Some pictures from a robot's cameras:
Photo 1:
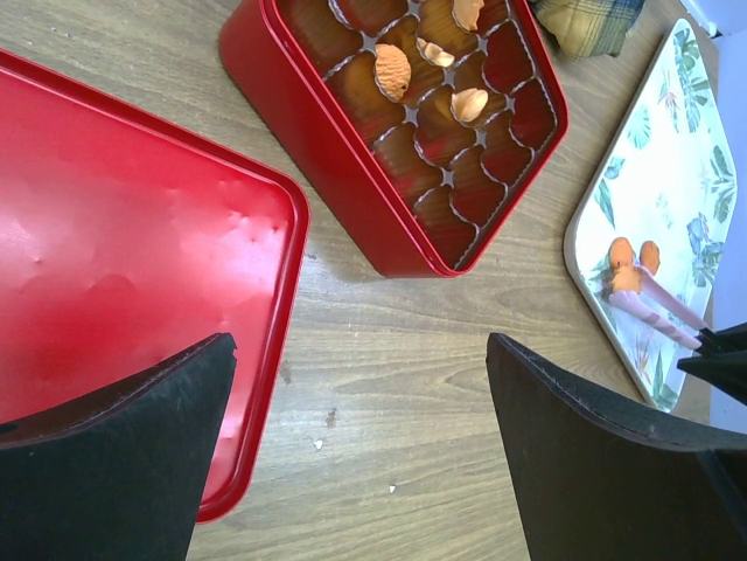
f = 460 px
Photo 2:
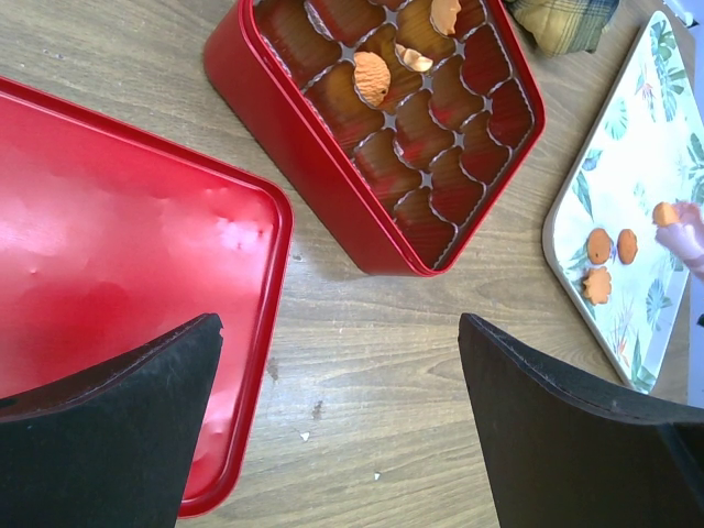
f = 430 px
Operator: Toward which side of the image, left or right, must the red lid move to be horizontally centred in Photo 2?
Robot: right
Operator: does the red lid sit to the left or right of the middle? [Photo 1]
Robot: left
